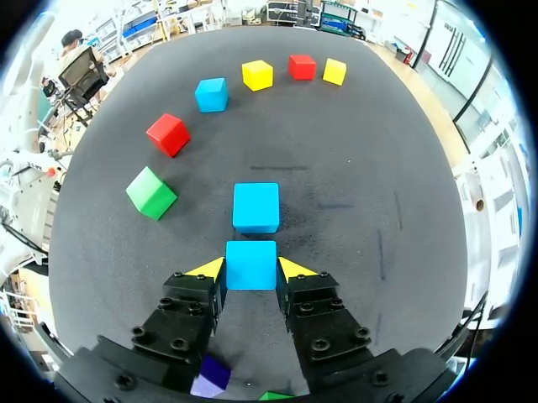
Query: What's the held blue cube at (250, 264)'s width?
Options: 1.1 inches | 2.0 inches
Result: 1.1 inches
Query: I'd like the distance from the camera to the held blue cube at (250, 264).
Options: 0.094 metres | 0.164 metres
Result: 0.094 metres
